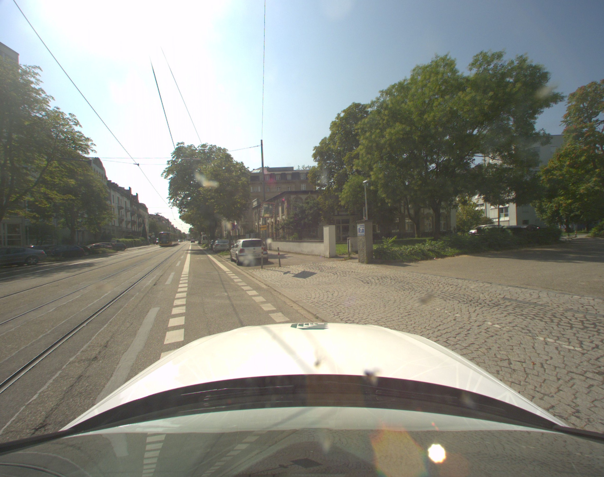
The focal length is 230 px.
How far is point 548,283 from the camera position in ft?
17.6

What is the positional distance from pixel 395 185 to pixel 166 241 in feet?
173

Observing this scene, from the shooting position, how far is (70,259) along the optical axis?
21.7 m

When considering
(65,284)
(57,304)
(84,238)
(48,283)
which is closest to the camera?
(57,304)

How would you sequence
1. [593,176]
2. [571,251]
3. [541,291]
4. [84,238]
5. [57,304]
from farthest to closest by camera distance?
[84,238] > [593,176] > [571,251] > [57,304] > [541,291]

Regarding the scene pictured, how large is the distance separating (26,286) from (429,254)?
16077 mm

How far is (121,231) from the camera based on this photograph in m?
64.8

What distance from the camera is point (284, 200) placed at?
35.1 m

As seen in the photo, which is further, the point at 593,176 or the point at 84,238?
the point at 84,238

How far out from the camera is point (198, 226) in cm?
6272

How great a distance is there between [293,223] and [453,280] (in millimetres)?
21740

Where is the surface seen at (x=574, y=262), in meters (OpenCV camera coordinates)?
(10.05, 0.94, 8.45)

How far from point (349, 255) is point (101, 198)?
33445mm

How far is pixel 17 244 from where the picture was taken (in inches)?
1123

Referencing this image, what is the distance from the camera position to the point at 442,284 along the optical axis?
590 cm

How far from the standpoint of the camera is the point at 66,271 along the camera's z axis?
12074mm

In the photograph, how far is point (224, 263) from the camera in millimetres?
13927

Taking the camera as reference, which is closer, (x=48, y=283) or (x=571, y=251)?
(x=48, y=283)

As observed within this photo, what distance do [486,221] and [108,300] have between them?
63960mm

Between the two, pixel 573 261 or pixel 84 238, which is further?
pixel 84 238

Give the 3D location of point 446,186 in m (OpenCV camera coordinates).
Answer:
(8.57, -3.07, 13.80)

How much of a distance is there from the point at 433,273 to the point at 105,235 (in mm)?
58114

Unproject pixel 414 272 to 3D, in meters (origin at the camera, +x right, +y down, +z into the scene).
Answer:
(3.75, 1.19, 7.80)
